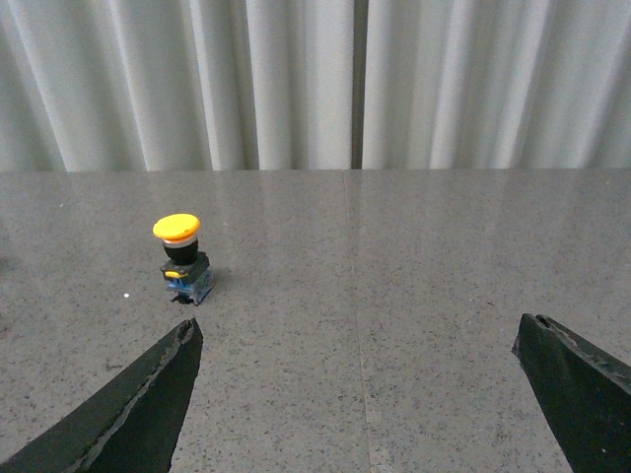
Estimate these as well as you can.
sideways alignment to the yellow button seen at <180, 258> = left: 12.4 cm
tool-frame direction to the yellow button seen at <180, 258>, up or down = down
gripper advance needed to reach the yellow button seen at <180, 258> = 20.6 cm
